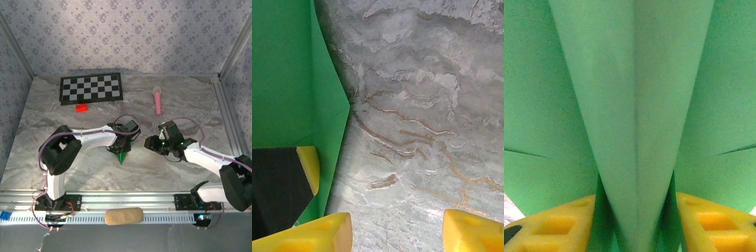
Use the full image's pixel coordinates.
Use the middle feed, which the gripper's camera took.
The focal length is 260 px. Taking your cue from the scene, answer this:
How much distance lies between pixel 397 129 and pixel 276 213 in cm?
8.5

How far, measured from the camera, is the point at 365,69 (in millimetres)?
162

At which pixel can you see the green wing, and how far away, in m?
(268, 72), 0.186 m

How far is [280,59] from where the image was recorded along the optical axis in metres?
0.187

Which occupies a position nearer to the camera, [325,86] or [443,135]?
[443,135]

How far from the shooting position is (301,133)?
7.92 inches

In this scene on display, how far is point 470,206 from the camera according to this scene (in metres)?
0.125

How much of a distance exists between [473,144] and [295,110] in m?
0.132

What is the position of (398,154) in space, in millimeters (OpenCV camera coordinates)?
(12, 17, 152)

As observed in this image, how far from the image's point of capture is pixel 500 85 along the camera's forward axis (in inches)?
4.32

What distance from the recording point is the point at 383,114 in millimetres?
157

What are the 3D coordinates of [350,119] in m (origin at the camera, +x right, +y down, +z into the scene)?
(-0.018, -0.004, 0.177)

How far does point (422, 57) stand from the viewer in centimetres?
13.4

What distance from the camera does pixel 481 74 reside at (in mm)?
115

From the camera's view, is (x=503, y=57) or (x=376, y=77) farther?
(x=376, y=77)

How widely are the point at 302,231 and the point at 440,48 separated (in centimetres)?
10.1

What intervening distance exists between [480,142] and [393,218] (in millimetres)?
76

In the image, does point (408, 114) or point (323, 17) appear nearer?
point (408, 114)
